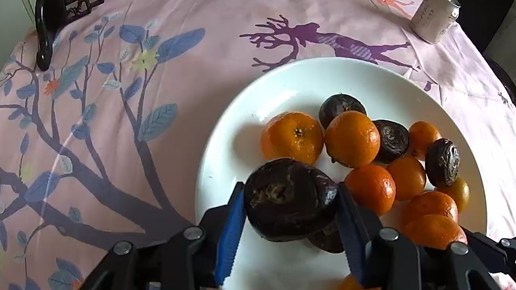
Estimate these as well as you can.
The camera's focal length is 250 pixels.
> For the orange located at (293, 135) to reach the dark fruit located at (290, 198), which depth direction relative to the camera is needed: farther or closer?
closer
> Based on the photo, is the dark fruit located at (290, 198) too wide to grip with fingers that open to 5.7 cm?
nope
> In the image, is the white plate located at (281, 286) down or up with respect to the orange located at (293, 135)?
down
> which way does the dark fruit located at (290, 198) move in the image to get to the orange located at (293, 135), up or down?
up
